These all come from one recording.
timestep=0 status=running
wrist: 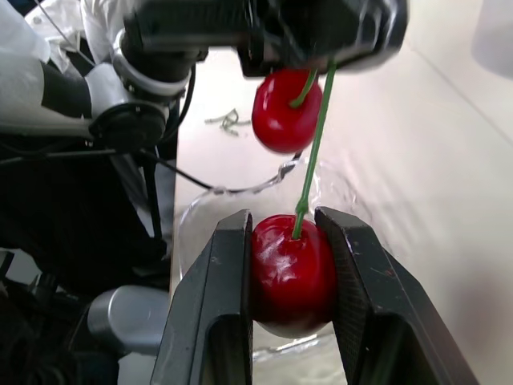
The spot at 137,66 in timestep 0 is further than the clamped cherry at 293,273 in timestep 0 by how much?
by 169 millimeters

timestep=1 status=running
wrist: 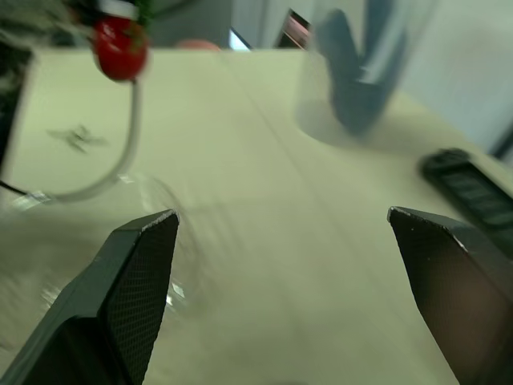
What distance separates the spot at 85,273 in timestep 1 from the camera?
The camera is 63 millimeters from the spot at 85,273 in timestep 1.

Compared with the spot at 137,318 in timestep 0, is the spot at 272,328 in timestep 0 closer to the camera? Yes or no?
Yes.

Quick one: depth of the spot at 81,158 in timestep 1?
430 millimeters from the camera.

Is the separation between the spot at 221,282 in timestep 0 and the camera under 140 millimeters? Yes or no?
Yes.

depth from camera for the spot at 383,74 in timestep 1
I'd say 448 millimeters.

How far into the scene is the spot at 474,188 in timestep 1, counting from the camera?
Estimated at 455 millimeters.

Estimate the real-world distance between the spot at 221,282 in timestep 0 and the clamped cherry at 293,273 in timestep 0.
roughly 19 millimeters

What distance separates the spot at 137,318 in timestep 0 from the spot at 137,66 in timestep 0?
Close to 316 millimeters.

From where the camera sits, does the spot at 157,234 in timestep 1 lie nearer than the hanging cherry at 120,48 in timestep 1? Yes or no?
Yes.

